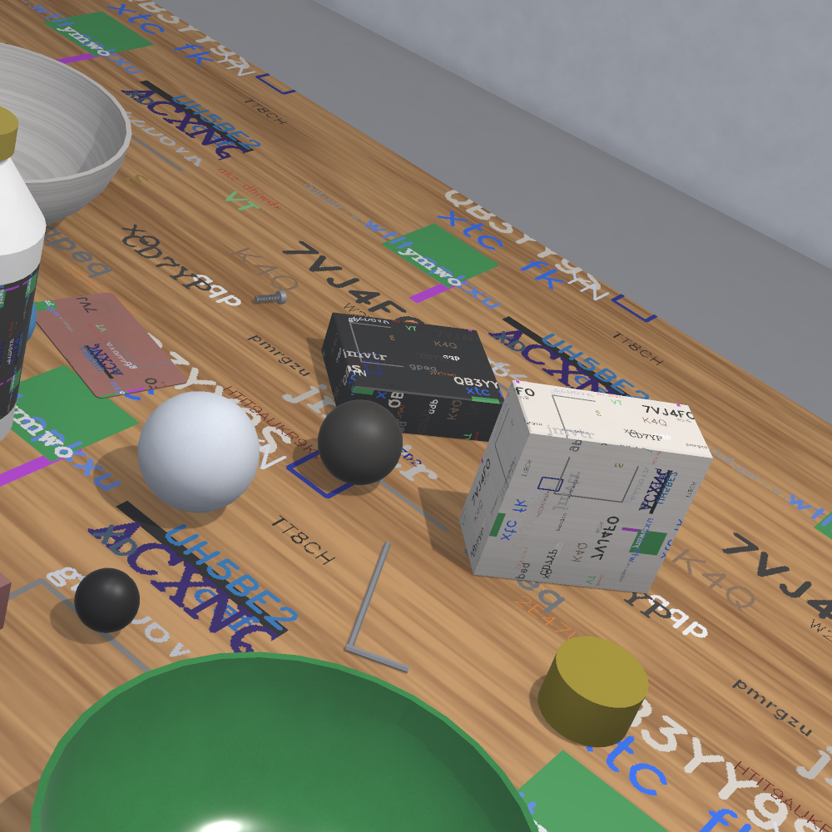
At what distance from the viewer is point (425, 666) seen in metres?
0.717

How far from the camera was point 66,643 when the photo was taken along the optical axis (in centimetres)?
66.8

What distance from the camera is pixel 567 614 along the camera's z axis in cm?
77.4

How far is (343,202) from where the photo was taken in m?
1.051

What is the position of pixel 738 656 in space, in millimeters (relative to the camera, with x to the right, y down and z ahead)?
(158, 118, 785)

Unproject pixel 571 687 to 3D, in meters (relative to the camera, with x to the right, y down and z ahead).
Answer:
(0.067, 0.118, 0.695)

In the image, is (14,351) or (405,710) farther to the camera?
(14,351)

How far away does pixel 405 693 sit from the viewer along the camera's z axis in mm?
620

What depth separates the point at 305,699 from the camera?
0.624 metres

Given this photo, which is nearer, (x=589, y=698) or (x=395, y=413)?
(x=589, y=698)

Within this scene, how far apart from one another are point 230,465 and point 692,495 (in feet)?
0.726

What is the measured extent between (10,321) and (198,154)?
360mm

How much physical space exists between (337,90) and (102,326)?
265.6cm

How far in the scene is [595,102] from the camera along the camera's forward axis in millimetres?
3535

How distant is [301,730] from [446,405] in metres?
0.267

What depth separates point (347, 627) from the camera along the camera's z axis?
28.49 inches

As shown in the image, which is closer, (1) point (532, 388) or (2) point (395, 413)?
(1) point (532, 388)
